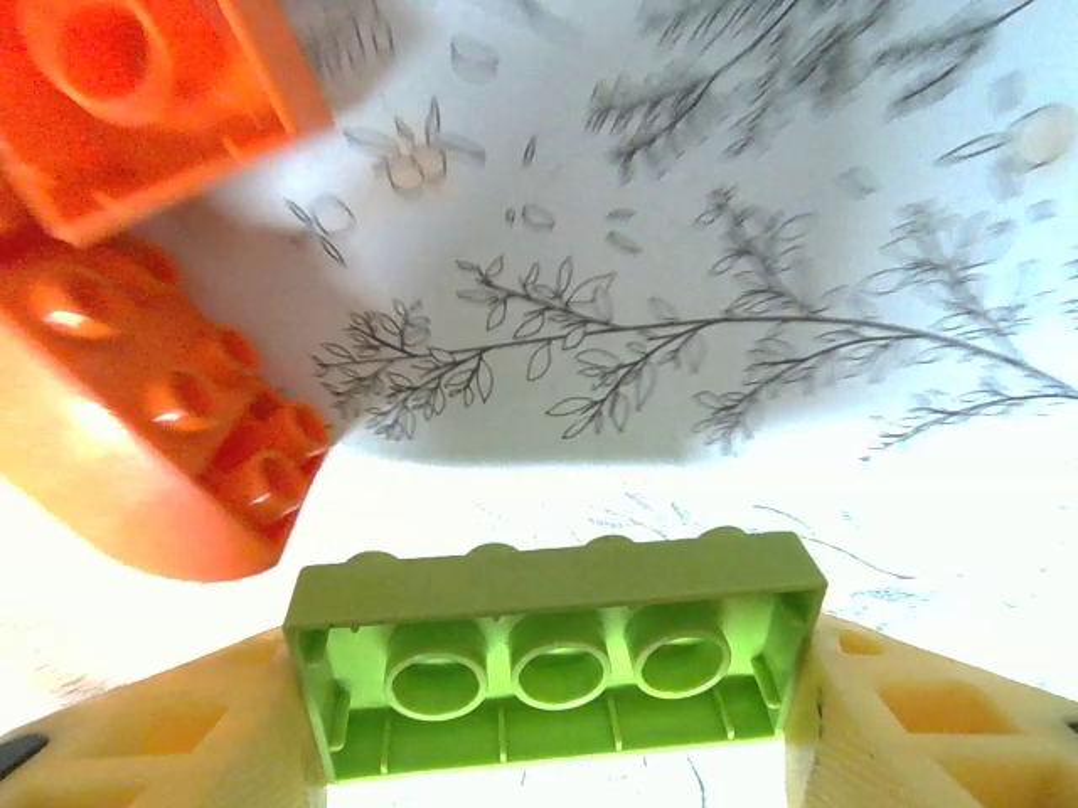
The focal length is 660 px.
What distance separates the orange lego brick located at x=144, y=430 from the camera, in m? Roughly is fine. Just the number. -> 0.08
